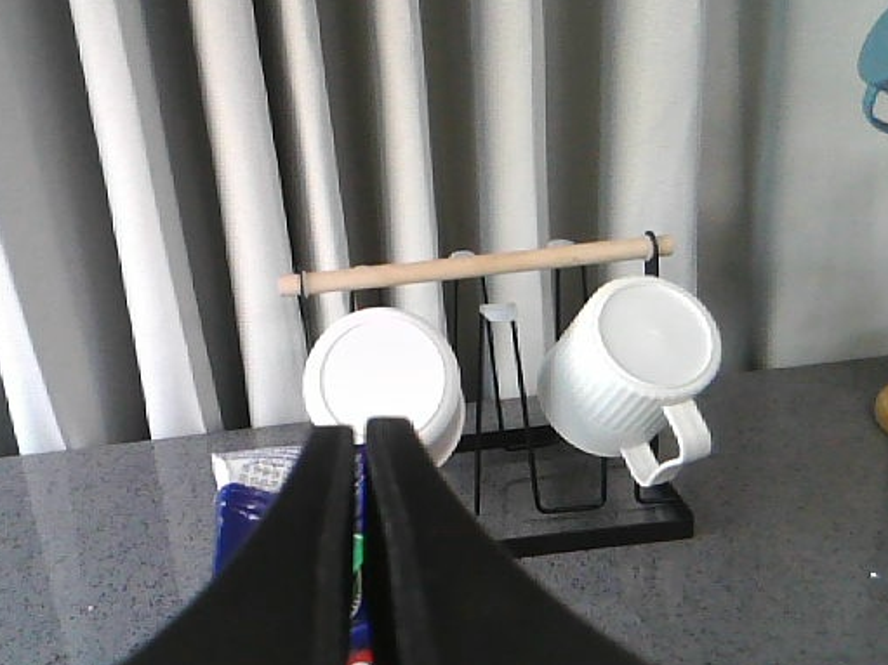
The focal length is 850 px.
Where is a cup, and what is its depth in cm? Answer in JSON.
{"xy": [622, 377], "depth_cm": 45.4}
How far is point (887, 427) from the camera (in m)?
0.628
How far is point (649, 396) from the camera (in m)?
0.450
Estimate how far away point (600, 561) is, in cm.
51.7
